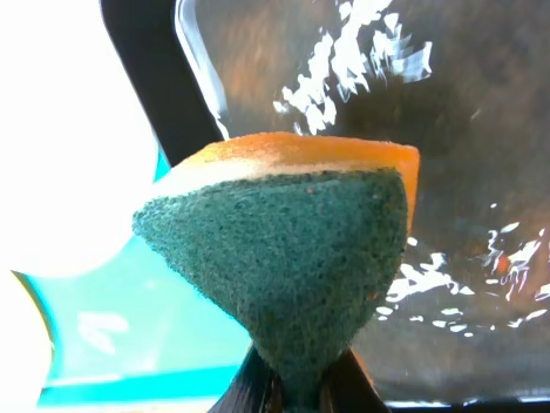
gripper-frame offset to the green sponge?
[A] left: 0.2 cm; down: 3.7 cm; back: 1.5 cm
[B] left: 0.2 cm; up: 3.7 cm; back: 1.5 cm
B
